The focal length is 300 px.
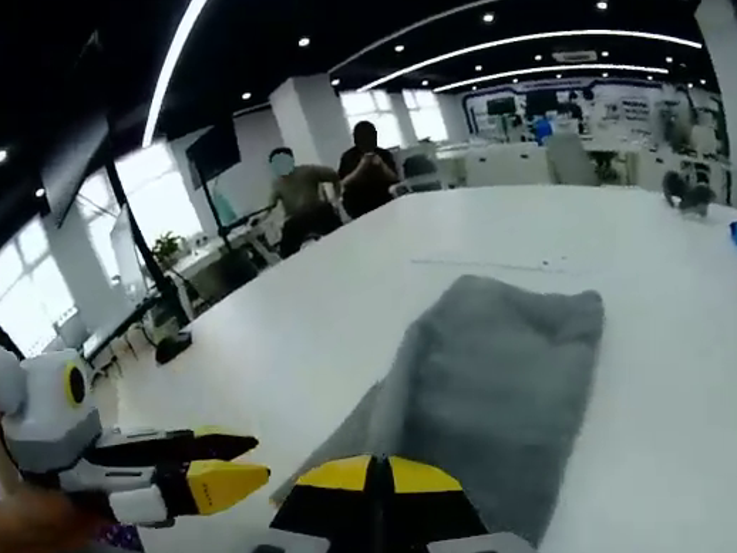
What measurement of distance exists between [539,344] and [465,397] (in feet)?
0.31

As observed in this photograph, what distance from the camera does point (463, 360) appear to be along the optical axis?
259 millimetres

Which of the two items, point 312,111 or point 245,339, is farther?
point 312,111

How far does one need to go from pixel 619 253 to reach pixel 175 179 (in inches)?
172.11

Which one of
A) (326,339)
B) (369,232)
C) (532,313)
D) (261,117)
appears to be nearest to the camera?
(532,313)

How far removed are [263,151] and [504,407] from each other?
4.60m

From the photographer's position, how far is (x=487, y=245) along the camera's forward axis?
0.51 m

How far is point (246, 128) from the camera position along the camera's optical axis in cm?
383.4

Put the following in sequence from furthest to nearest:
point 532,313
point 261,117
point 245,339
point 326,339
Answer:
1. point 261,117
2. point 245,339
3. point 326,339
4. point 532,313

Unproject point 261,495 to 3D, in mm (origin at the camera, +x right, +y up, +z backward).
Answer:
(-91, -177, -188)

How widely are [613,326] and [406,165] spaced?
2378mm

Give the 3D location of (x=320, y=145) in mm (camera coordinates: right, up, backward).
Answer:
(-617, 1727, -3649)

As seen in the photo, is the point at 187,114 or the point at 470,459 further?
the point at 187,114

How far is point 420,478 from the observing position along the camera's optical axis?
83mm

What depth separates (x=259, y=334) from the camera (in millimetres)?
465

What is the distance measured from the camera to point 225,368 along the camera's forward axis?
15.70 inches

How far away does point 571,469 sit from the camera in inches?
5.19

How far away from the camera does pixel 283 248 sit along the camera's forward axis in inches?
97.91

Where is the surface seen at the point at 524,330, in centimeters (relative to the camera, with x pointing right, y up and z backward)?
(15.5, -5.0, -26.7)

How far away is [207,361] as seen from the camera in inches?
17.31

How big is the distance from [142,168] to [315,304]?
4.13 meters

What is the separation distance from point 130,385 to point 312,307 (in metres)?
0.44

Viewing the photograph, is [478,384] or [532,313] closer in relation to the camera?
[478,384]
